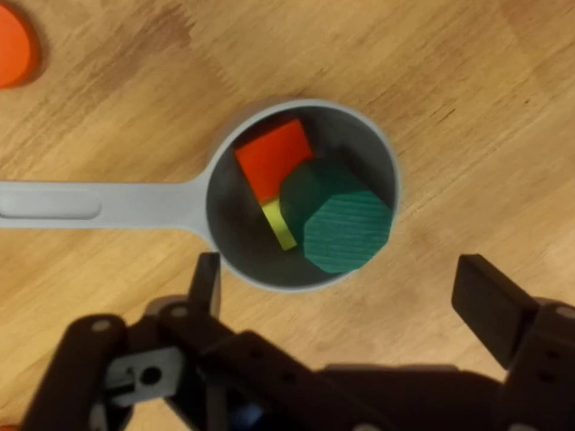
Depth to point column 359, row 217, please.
around 6.8 inches
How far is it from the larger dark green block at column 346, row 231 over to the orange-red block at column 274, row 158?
around 1.9 inches
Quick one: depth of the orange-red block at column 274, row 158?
around 7.7 inches
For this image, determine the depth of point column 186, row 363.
around 4.1 inches
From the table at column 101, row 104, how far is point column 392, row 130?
around 5.9 inches
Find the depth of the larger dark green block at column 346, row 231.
around 6.9 inches
